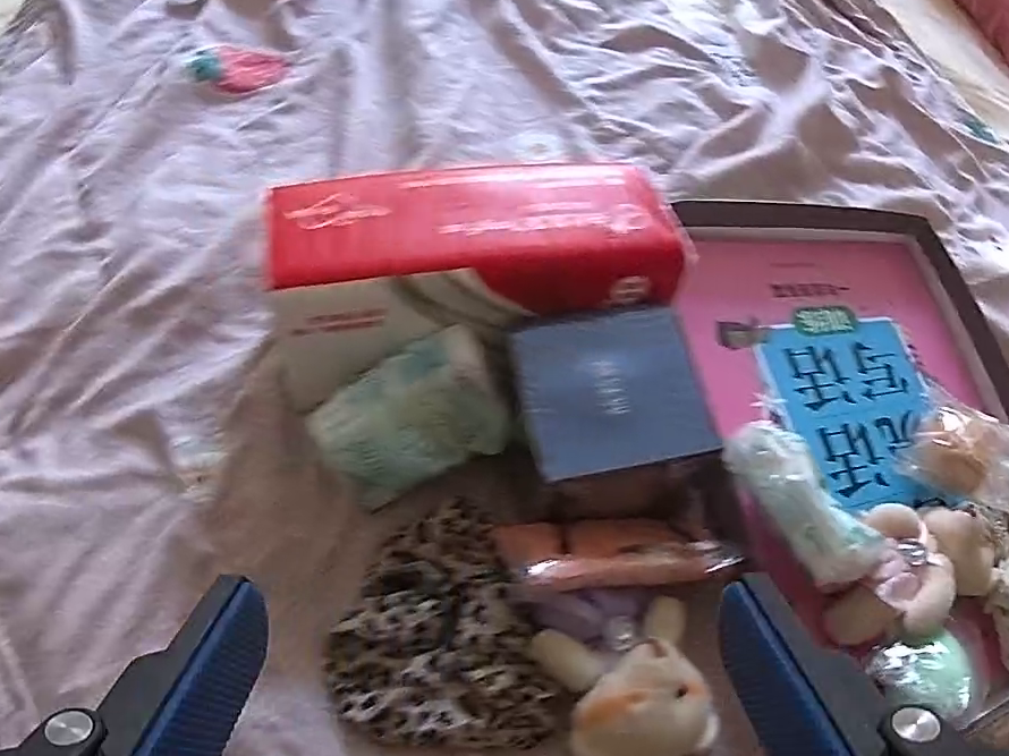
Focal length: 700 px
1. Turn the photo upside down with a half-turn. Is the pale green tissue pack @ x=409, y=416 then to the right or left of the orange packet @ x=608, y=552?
right
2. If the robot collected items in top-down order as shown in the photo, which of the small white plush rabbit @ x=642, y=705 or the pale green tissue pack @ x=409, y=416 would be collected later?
the small white plush rabbit
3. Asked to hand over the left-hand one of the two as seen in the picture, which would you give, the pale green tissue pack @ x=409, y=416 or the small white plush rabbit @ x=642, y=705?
the pale green tissue pack
